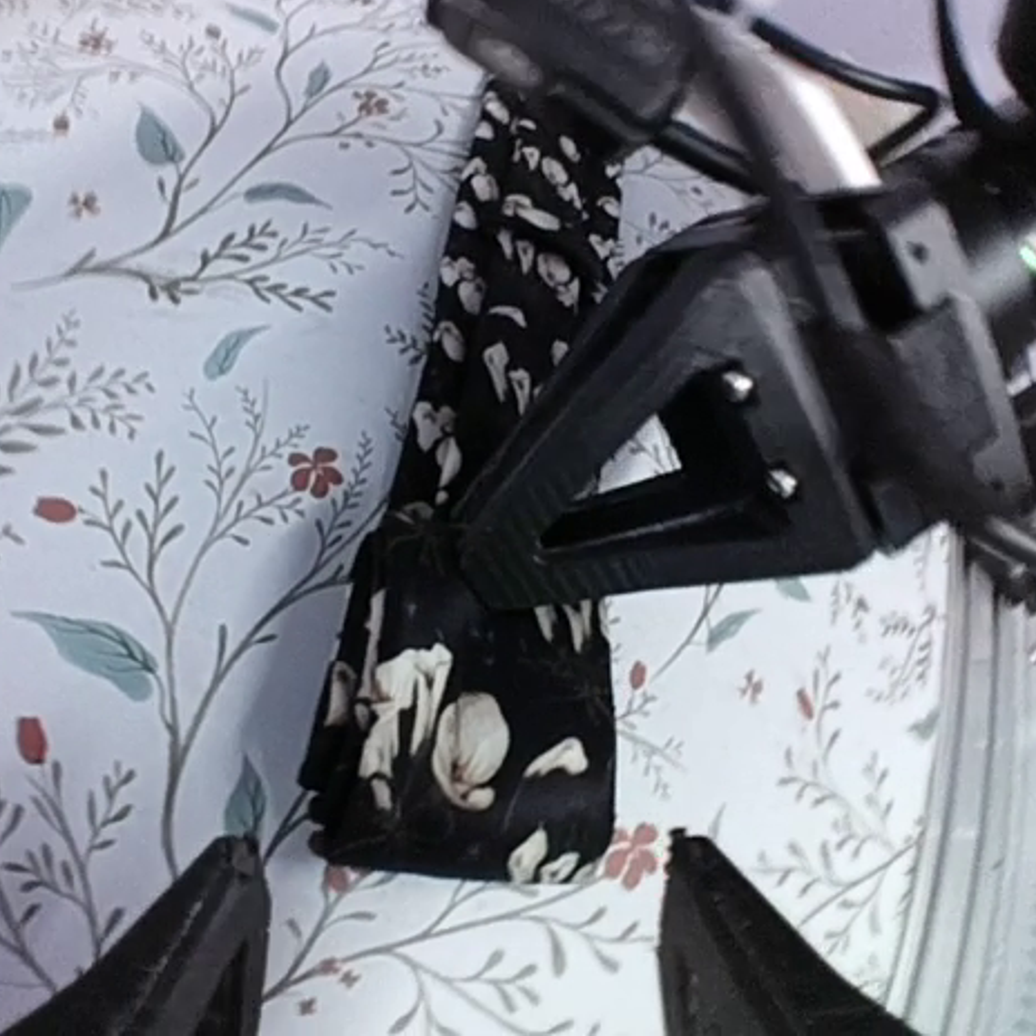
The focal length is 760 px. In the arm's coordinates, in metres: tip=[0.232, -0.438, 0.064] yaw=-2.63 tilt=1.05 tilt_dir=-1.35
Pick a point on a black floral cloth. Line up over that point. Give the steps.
Black floral cloth: at (458, 758)
Where the gripper would land: (360, 878)
Gap right in the image ≈ 0.014 m
Gap up in the image ≈ 0.022 m
Image right, in the arm's axes = (cos(yaw), sin(yaw)) = (cos(-2.63), sin(-2.63)) = (-0.872, -0.490)
Image up, in the arm's axes = (-sin(yaw), cos(yaw)) = (0.490, -0.872)
Move = gap right × image right + gap up × image up = 0.014 × (-0.872, -0.490) + 0.022 × (0.490, -0.872) = (-0.001, -0.026) m
Goal = tip + move = (0.232, -0.438) + (-0.001, -0.026) = (0.231, -0.464) m
Length of the move = √((-0.001)² + (-0.026)²) = 0.026 m
Lined up before the move (within 0.02 m)? 0.026 ≥ 0.02, so no
